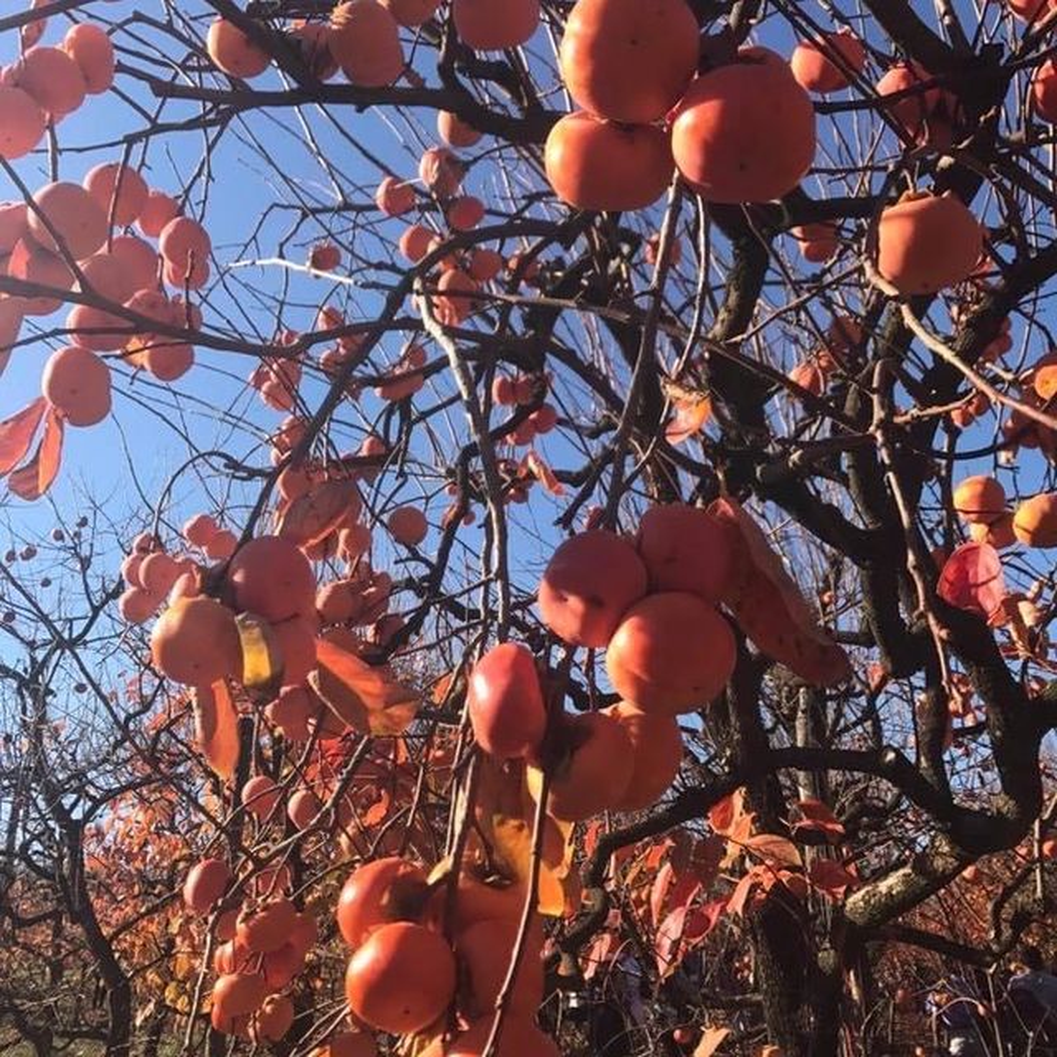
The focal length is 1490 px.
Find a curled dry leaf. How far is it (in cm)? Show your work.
Position in the image: (775, 603)
Edges: (714, 502), (826, 686)
Span in the image = sqrt((826 - 714)^2 + (686 - 502)^2) = 215 px
True span: about 11.5 cm
Distance = focal length * true span / span in the image = 1490 * 11.5 / 215 = 79.7 cm
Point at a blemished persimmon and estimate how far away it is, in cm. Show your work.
Position in the image: (745, 131)
Edges: (715, 200), (777, 55)
Span in the image = sqrt((777 - 715)^2 + (200 - 55)^2) = 158 px
True span: about 7.9 cm
Distance = focal length * true span / span in the image = 1490 * 7.9 / 158 = 74.5 cm
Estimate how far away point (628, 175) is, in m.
0.79
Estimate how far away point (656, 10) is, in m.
0.75
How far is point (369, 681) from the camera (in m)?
0.84
